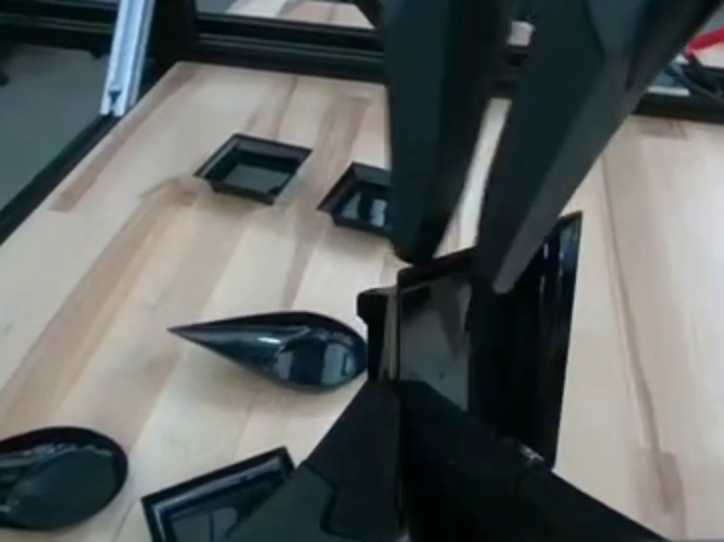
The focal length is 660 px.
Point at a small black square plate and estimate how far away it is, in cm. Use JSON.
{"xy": [253, 167], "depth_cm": 45.5}
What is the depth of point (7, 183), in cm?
192.8
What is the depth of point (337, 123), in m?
0.52
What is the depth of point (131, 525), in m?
0.27
